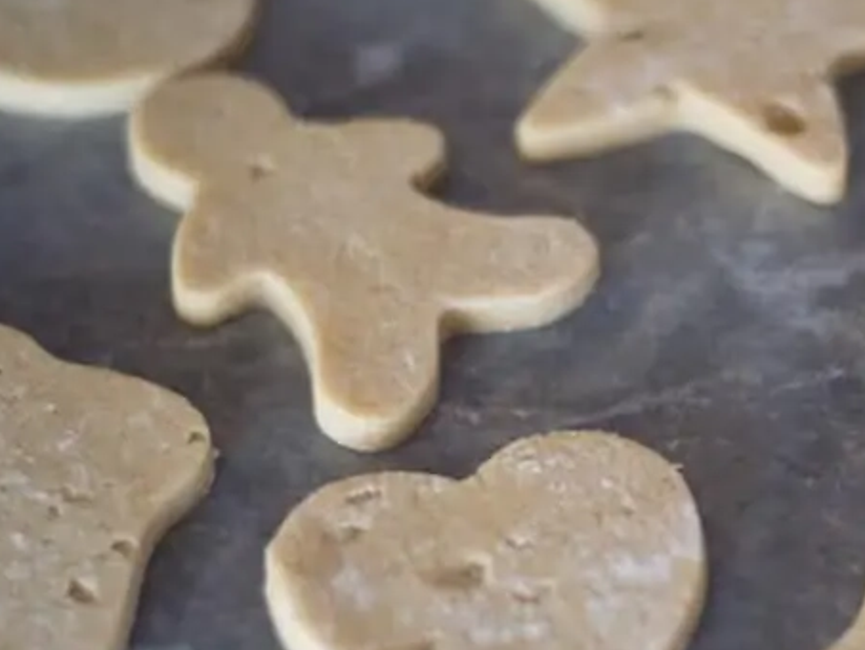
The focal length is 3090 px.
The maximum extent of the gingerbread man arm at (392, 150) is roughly two centimetres.
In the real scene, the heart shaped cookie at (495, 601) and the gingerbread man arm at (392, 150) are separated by nine centimetres, point to point.
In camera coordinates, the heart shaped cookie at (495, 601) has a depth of forty-two centimetres.
